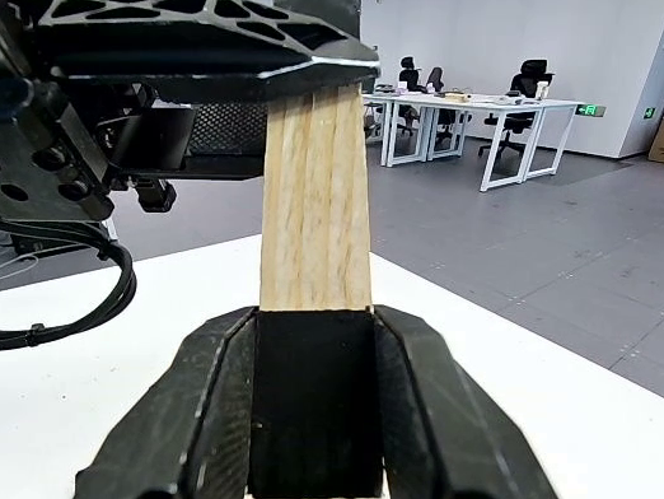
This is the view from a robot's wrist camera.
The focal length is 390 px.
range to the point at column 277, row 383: 8.8 centimeters.
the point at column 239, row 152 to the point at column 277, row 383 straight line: 9.4 centimeters.
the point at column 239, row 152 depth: 14.9 centimeters.
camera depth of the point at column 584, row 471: 28.6 centimeters.
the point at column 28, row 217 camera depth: 11.0 centimeters.
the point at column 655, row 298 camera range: 183.3 centimeters.
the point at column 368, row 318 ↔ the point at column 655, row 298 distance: 230.3 centimeters.
